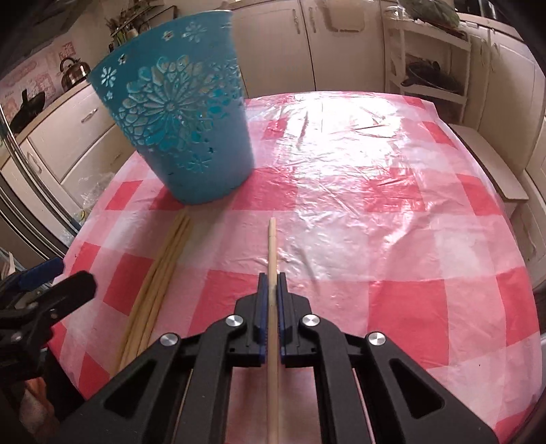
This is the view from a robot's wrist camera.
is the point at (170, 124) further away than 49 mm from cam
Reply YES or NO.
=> YES
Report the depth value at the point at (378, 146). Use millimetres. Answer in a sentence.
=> From the viewpoint of this photo, the point at (378, 146) is 195 mm away.
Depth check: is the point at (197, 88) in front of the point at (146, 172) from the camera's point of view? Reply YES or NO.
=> YES
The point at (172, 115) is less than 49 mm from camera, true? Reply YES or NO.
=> NO
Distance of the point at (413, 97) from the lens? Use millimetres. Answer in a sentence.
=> As far as I can tell, the point at (413, 97) is 259 mm from the camera.
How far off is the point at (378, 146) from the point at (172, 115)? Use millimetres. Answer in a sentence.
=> The estimated distance from the point at (378, 146) to the point at (172, 115) is 200 mm.
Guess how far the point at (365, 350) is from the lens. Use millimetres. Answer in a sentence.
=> From where the picture was taken, the point at (365, 350) is about 62 mm away.
